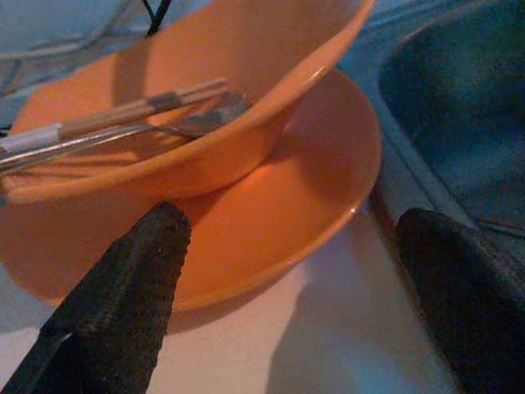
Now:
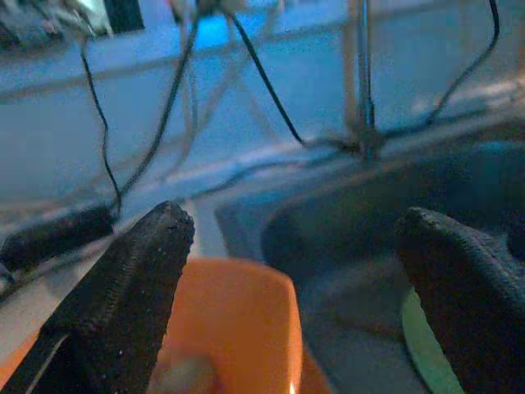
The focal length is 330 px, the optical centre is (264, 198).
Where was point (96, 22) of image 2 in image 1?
out of view
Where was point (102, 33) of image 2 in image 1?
out of view
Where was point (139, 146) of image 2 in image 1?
out of view
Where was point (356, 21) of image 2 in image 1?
out of view
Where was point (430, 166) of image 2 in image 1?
out of view
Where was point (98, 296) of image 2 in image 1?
on the gripper
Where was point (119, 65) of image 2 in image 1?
out of view
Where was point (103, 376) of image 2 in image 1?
on the gripper
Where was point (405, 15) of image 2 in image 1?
out of view
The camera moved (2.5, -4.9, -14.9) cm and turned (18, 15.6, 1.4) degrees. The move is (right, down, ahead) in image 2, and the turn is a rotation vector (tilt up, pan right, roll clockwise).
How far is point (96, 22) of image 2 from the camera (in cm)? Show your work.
Same point in image 1: out of view, so can't triangulate
Estimated depth ≈ 41.6 cm
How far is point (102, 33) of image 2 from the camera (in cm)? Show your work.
Same point in image 1: out of view, so can't triangulate
Estimated depth ≈ 42.3 cm
